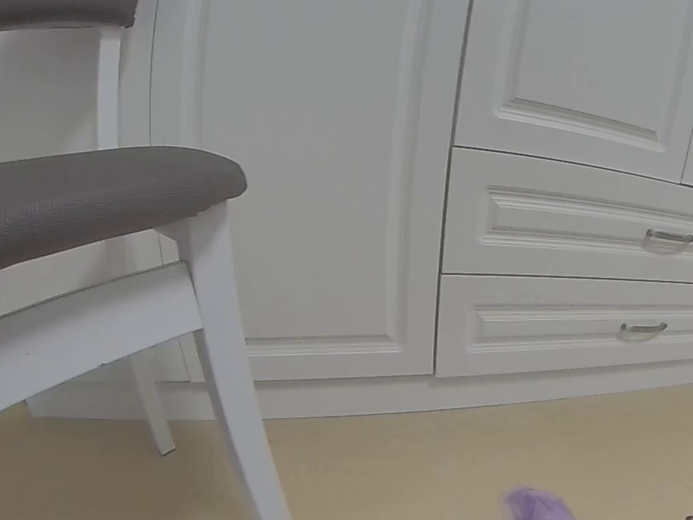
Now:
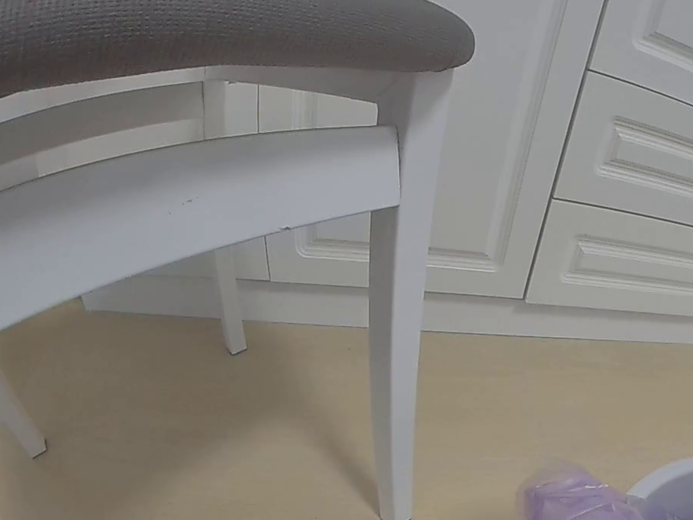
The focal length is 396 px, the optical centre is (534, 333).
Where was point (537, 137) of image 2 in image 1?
[415, 218]
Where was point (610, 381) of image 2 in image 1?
[534, 443]
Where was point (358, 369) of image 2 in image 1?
[278, 461]
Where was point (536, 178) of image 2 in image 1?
[422, 257]
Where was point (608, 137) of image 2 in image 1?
[486, 207]
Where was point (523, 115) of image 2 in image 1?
[398, 199]
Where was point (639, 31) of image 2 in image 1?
[498, 100]
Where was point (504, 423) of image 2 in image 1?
[420, 501]
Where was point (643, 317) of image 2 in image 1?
[564, 373]
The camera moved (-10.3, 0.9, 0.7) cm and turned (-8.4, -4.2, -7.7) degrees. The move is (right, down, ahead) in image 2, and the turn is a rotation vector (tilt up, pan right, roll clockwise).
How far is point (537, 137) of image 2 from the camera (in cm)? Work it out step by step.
In image 1: (415, 218)
Lens distortion: too large to triangulate
Depth by eye ≈ 49.6 cm
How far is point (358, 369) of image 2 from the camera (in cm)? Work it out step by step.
In image 1: (278, 461)
Lens distortion: too large to triangulate
Depth by eye ≈ 55.8 cm
